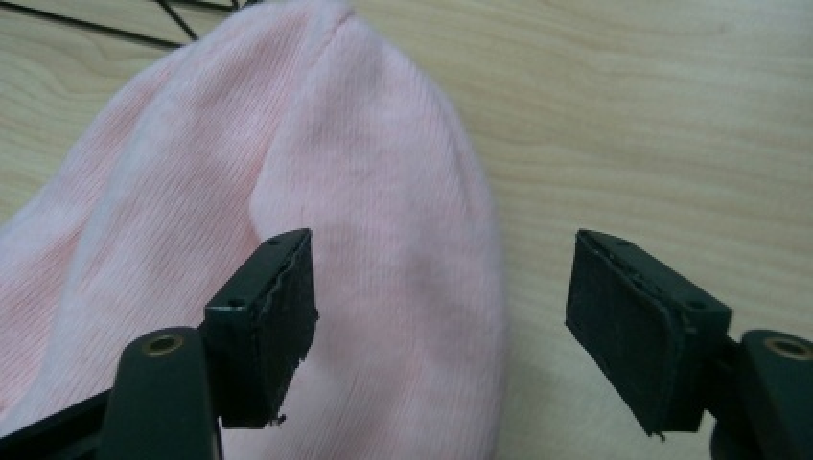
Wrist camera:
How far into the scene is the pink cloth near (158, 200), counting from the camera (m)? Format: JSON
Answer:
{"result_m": 0.139}
